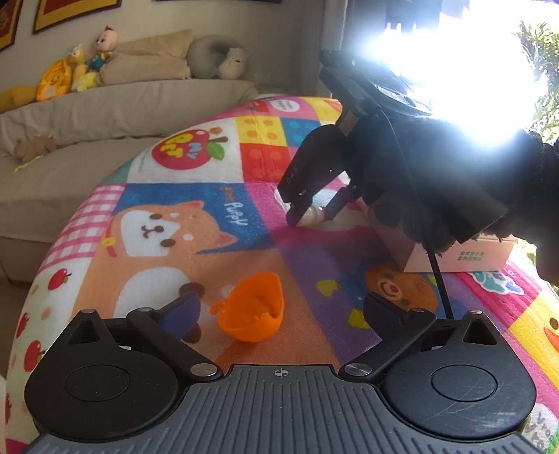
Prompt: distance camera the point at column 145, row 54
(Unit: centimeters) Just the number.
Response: 95.5

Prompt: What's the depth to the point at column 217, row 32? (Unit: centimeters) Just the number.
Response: 107.5

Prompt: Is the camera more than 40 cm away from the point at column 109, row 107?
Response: Yes

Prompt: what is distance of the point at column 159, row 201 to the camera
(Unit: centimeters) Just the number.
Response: 34.5

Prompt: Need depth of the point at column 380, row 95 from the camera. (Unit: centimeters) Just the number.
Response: 14.5

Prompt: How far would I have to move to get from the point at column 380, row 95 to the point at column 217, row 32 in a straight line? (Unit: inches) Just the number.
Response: 55.3

